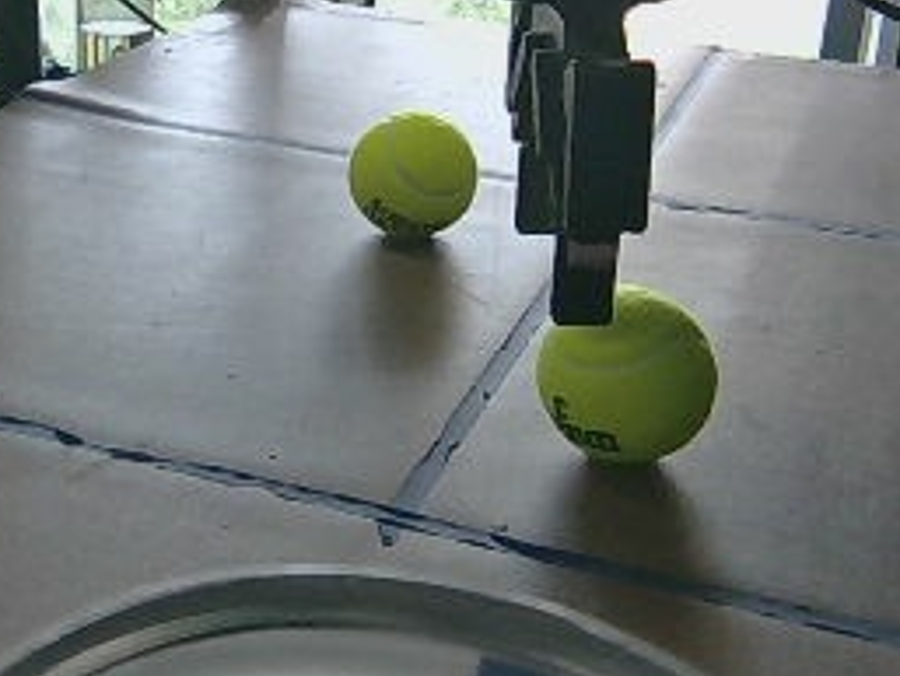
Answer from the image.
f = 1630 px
Question: What would you say the width of the ball at (628, 390) is?
A: 64 millimetres B: 44 millimetres
Answer: A

